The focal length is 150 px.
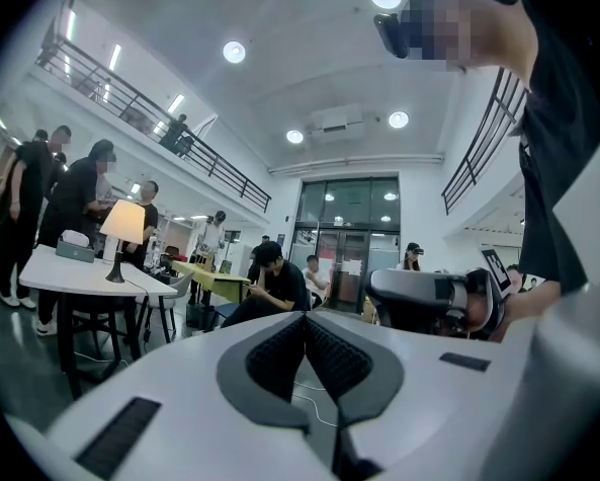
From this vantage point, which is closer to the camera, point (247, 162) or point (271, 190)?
point (247, 162)

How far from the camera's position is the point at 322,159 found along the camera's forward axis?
16.462 feet

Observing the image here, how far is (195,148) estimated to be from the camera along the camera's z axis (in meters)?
3.09

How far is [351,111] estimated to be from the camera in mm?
3266

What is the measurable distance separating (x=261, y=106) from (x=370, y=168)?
3911mm

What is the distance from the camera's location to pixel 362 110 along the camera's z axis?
3.28 meters

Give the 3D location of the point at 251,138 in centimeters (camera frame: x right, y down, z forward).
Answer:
(-164.4, -344.2, 448.4)

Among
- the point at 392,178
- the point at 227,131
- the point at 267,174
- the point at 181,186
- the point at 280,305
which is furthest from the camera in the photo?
the point at 267,174

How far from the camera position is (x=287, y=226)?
17.198 ft

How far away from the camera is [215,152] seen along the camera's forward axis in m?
3.50

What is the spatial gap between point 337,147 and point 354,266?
396.9 cm

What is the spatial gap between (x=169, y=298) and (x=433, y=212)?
18.302ft

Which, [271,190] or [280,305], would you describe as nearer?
[280,305]

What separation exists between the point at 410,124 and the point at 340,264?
4.63 metres

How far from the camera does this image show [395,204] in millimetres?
4271

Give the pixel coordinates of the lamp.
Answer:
[122,224]

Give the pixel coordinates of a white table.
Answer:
(39, 275)

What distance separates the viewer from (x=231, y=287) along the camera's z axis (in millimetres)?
2076

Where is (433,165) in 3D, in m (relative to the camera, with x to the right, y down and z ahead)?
(4.214, -2.381, 3.624)
